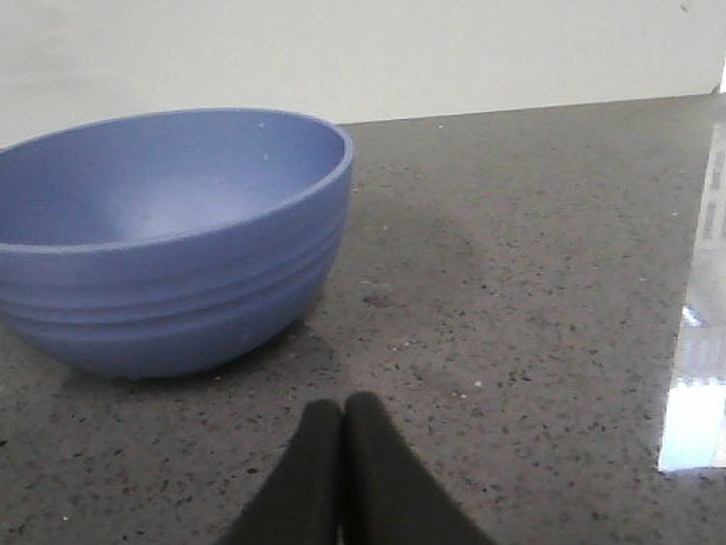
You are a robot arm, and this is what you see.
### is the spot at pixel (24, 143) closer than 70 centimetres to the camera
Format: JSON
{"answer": true}

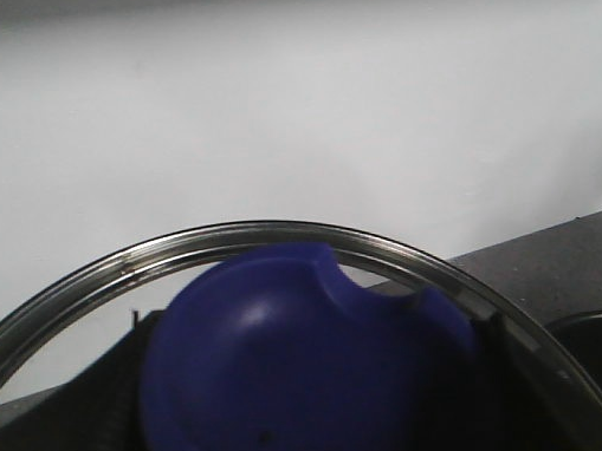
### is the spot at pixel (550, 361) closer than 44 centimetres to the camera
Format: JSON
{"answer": true}

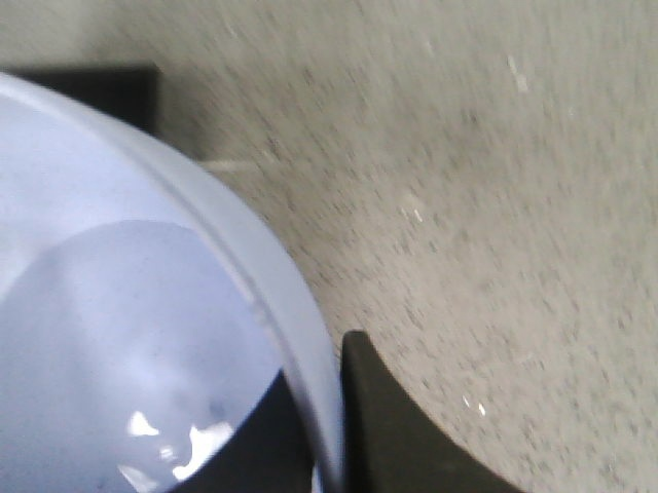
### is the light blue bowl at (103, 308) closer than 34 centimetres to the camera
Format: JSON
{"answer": true}

